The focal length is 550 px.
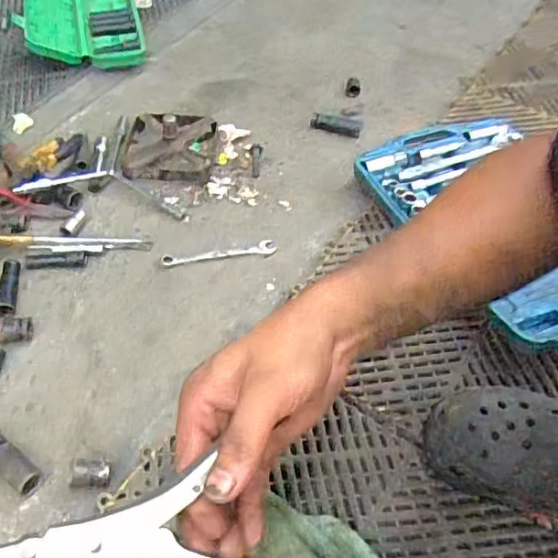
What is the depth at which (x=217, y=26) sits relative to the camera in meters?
1.085

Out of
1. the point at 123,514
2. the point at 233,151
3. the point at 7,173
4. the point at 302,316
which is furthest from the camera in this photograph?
the point at 233,151

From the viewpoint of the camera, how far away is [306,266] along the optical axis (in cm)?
70.6

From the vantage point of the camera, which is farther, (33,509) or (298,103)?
(298,103)

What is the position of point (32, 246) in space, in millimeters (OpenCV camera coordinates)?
(-320, -42, 688)

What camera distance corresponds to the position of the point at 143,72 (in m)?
0.956

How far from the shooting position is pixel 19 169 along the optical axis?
755 millimetres

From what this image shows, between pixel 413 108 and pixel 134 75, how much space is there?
0.468 metres

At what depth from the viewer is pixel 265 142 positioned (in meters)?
0.865

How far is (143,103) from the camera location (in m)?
0.915

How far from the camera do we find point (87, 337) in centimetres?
59.6

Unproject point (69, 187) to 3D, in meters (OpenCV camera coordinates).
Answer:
(-0.293, -0.126, 0.747)

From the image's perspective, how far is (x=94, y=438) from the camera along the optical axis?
0.525 metres

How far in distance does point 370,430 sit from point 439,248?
26.0 centimetres

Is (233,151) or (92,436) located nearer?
(92,436)

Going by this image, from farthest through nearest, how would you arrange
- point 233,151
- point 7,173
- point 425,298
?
point 233,151 > point 7,173 > point 425,298

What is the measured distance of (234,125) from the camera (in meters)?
0.880

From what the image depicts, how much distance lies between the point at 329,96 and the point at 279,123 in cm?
11.1

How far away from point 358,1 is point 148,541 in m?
1.169

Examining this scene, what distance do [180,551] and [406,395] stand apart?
0.359 metres

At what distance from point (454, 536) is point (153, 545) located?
1.075 feet

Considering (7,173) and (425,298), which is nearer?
(425,298)

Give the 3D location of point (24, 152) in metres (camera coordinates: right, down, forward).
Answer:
(-0.379, -0.188, 0.793)
